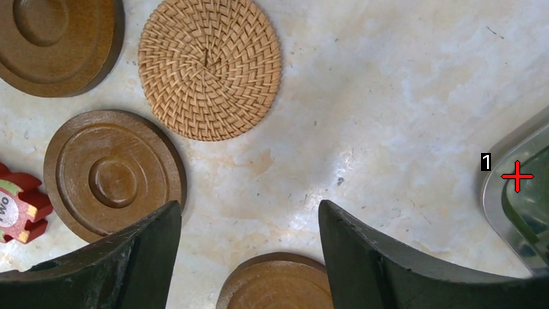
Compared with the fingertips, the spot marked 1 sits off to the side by 17 centimetres right.
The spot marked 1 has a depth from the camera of 20 centimetres.
